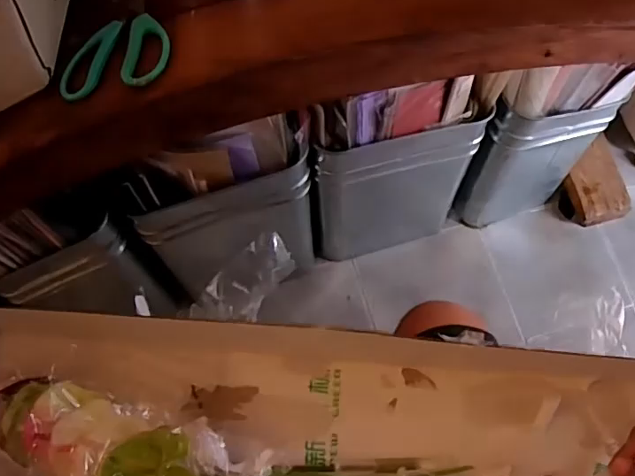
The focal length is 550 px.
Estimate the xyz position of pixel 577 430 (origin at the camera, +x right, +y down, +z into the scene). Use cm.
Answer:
(25.1, 18.8, 46.5)

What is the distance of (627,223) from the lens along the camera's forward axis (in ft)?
3.948

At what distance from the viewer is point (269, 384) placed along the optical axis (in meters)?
0.531

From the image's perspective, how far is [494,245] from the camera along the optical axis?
1.197 meters

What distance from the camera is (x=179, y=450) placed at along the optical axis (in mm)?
432

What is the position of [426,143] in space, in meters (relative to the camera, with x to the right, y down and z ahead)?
(0.170, -0.157, 0.878)

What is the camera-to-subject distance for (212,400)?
531 mm

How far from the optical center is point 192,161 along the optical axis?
2.479ft

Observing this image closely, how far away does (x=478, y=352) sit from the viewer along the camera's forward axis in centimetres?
51.3

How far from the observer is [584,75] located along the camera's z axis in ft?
2.541

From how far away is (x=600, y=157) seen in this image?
1.201m

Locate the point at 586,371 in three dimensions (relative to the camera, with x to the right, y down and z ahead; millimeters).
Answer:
(264, 130, 480)
